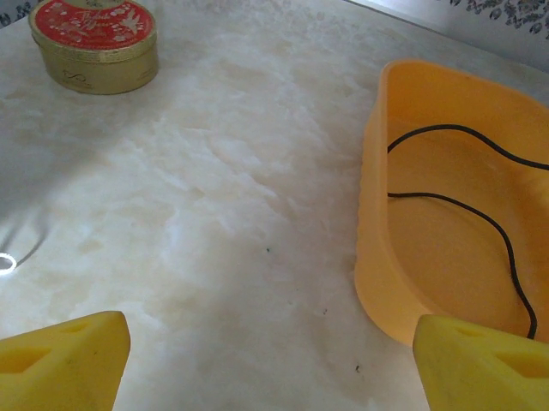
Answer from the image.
* **lateral move to align with the orange tray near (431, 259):** right: 12 cm
* **distance from camera to the orange tray:** 25 cm
